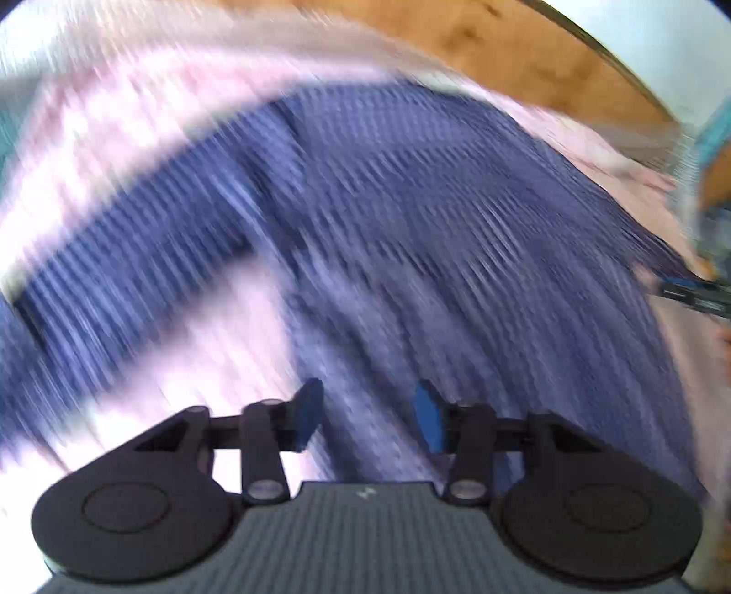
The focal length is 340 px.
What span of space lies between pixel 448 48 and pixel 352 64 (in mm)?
169

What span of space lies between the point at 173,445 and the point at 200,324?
0.13 meters

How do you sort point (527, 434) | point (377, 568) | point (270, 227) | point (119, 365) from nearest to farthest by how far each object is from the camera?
point (377, 568)
point (527, 434)
point (119, 365)
point (270, 227)

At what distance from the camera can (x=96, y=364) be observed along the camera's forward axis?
0.538 feet

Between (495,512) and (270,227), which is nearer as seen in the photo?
(495,512)

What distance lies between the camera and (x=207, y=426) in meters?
0.08

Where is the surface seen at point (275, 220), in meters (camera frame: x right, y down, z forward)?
(-0.069, -0.068, 0.242)

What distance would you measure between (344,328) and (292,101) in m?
0.26

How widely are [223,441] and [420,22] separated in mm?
513

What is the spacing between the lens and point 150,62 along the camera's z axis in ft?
0.79

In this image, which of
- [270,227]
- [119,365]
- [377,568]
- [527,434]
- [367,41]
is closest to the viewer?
[377,568]

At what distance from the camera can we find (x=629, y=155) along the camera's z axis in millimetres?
603

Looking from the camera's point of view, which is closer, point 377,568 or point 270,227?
point 377,568

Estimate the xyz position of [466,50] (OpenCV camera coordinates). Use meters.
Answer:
(0.150, -0.398, 0.390)

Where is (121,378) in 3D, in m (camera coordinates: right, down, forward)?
(-0.153, 0.041, 0.168)

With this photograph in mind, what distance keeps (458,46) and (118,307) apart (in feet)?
1.76

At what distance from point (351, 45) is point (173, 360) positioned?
1.316 feet

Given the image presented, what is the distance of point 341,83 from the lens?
1.129 feet

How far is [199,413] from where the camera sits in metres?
0.09

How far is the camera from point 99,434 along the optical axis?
152 millimetres

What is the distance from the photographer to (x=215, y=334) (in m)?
0.20

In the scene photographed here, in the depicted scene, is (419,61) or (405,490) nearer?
(405,490)

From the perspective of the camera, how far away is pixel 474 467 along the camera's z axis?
0.220 feet
